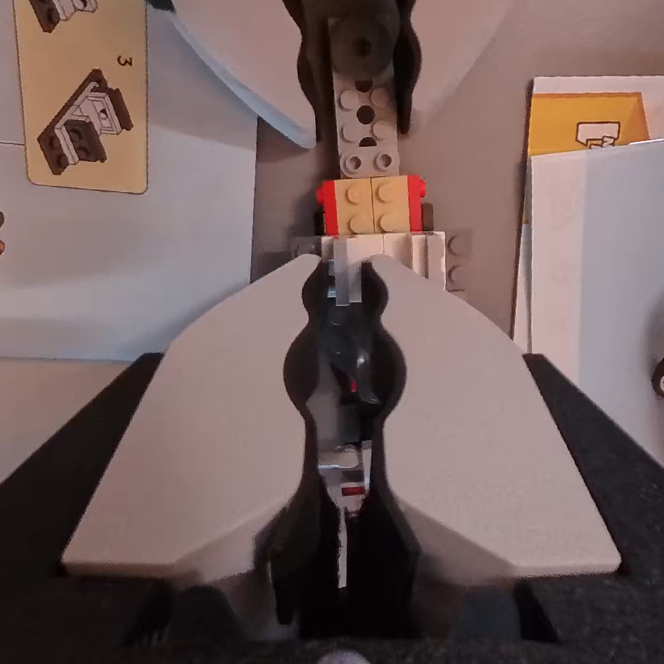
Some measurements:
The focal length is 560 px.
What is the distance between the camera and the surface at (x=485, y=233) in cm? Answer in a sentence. As far as I can tell, the surface at (x=485, y=233) is 16.7cm from the camera.
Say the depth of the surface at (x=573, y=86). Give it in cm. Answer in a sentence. The camera is separated from the surface at (x=573, y=86) by 15.0cm.
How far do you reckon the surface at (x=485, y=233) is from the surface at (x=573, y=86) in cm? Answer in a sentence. As the crow flies, the surface at (x=485, y=233) to the surface at (x=573, y=86) is 4.7cm.
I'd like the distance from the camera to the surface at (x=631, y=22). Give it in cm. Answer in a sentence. Along the camera's viewing axis, the surface at (x=631, y=22) is 14.4cm out.
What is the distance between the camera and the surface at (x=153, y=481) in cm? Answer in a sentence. The z-distance from the camera to the surface at (x=153, y=481) is 7.5cm.
